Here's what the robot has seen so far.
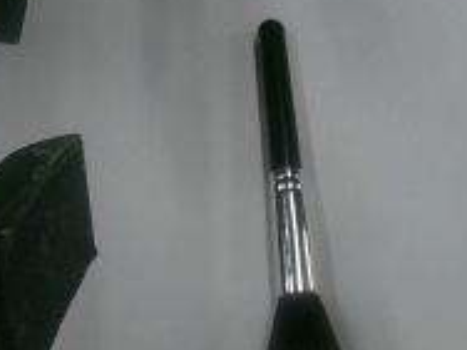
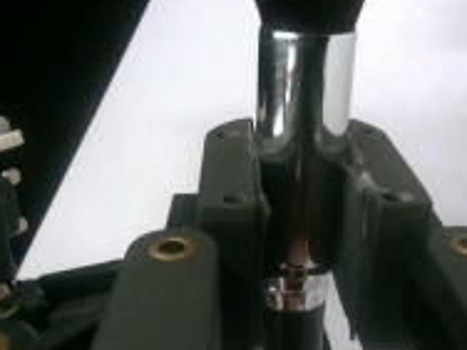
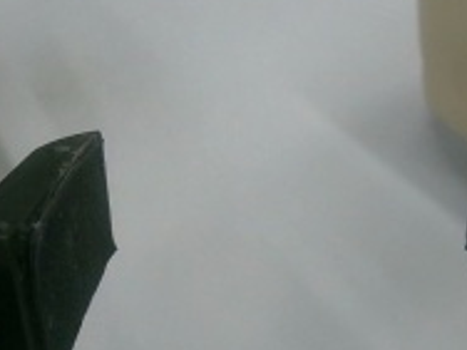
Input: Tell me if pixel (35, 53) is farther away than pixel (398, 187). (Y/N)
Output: Y.
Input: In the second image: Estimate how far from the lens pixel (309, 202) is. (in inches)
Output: I'd say 3.6 inches.
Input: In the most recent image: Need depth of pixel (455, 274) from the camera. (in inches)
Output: Maybe 7.5 inches.
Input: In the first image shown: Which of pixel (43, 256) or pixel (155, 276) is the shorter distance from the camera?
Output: Pixel (43, 256), it seems.
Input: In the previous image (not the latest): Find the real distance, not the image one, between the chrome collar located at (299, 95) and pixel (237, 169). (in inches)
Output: Roughly 0.6 inches in a straight line.
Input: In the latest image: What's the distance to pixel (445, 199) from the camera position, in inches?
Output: Close to 8.2 inches.
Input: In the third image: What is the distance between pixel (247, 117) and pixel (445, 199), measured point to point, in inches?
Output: Around 4.1 inches, point to point.
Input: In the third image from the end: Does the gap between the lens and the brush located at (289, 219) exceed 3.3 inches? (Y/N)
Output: Y.
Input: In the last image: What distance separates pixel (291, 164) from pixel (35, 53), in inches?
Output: It comes to 8.2 inches.
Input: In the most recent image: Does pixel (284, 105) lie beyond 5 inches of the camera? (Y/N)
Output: Y.
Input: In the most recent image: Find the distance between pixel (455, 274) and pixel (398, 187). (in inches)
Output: 1.7 inches or so.
